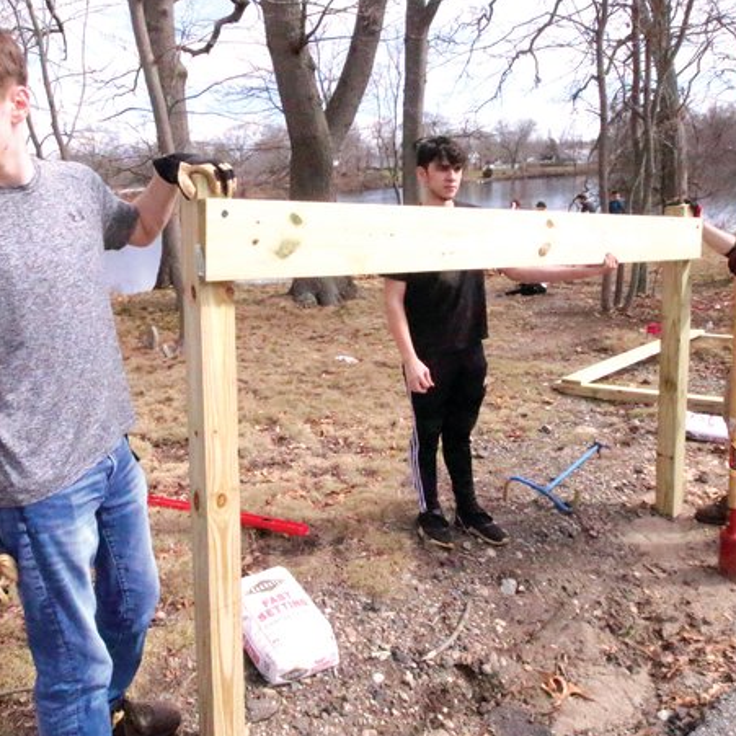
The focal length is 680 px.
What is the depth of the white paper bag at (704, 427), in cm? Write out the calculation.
Opposite edges: (685, 425), (728, 430)
Real size ≈ 28.4 cm
Apparent size = sqrt((728 - 685)^2 + (430 - 425)^2) = 43 px
Distance = focal length * real size / apparent size = 680 * 28.4 / 43 = 449.1 cm
